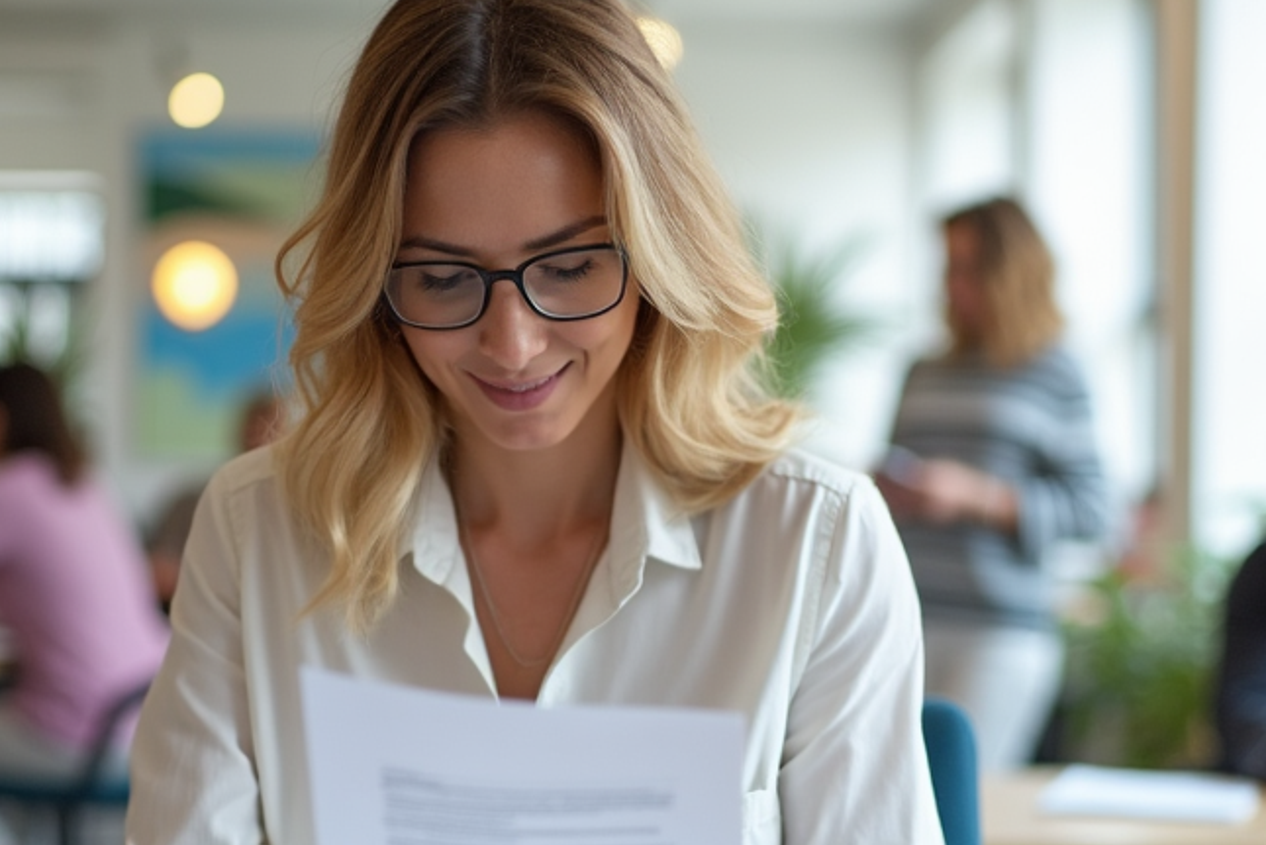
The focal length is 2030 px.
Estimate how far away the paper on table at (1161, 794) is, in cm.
285.2
